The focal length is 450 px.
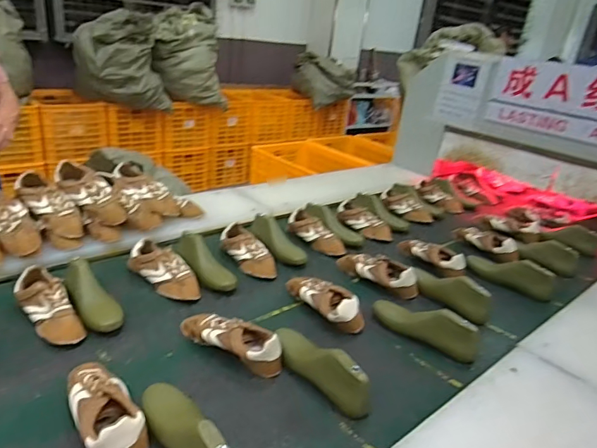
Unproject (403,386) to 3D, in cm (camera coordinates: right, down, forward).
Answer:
(20.7, 32.2, 89.7)

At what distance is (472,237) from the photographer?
154.9cm

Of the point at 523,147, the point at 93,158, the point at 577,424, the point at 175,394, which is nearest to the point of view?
the point at 175,394

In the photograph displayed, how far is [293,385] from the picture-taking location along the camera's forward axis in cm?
83.9

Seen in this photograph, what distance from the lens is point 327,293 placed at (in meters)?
1.057

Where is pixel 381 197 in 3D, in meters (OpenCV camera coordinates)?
(0.325, -0.102, 1.790)

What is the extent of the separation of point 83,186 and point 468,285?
1.031 m

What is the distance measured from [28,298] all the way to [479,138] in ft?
6.075

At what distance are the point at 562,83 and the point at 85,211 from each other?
67.20 inches

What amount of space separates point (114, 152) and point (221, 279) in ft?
2.878

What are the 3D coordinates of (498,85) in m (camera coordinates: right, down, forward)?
(0.810, -0.562, 1.880)

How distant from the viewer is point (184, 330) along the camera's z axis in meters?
0.944

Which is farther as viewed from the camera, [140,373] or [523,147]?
[523,147]

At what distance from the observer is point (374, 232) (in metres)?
1.510

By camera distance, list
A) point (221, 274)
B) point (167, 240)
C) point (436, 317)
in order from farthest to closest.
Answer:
1. point (167, 240)
2. point (221, 274)
3. point (436, 317)

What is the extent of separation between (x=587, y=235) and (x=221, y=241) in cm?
129.1

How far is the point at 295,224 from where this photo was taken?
144.3 centimetres

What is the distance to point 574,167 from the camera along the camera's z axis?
5.992ft

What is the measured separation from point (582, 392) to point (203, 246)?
87.9cm

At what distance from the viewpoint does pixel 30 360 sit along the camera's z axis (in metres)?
0.828

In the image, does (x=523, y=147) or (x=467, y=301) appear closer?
(x=467, y=301)

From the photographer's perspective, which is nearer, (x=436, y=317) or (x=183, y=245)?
(x=436, y=317)

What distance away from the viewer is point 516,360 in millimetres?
920
